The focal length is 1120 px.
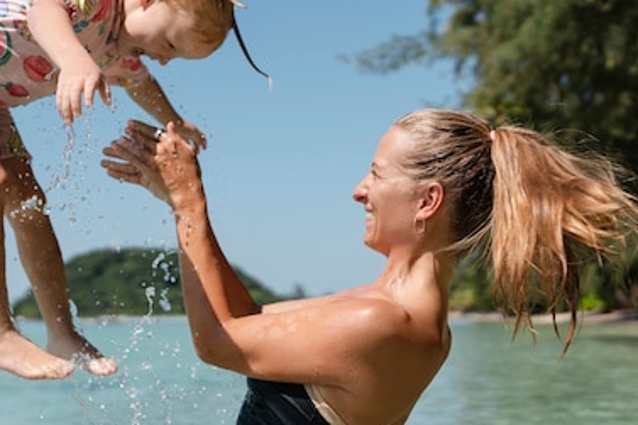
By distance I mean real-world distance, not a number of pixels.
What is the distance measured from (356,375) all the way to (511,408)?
704 centimetres

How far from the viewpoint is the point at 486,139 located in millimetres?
2550

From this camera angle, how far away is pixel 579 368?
13.5m

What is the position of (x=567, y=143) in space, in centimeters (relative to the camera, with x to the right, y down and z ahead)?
(64, -18, 295)

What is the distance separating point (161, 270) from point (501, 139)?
1.05m

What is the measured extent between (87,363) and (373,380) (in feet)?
3.18

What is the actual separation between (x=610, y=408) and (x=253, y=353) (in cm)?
713

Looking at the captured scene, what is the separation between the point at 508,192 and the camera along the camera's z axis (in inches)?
95.3

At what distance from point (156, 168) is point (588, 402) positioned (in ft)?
25.2

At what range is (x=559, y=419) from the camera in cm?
826

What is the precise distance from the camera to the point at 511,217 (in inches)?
94.1

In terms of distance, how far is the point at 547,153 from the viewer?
2.50 metres

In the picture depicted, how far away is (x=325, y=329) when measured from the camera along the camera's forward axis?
7.43ft

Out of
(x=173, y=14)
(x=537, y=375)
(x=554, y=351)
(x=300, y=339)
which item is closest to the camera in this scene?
(x=300, y=339)

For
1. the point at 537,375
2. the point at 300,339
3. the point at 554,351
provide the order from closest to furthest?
the point at 300,339 < the point at 537,375 < the point at 554,351

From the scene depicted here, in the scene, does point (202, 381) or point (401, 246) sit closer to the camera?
point (401, 246)

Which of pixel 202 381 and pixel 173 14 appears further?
pixel 202 381

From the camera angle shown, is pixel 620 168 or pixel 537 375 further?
pixel 537 375

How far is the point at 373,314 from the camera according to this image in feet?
7.48

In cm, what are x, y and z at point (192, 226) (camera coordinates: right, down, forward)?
(-27, 3, 235)

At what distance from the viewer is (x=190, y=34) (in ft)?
9.38

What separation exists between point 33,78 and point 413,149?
1164 mm

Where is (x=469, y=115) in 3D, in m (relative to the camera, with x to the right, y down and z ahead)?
(0.34, -0.22, 2.60)
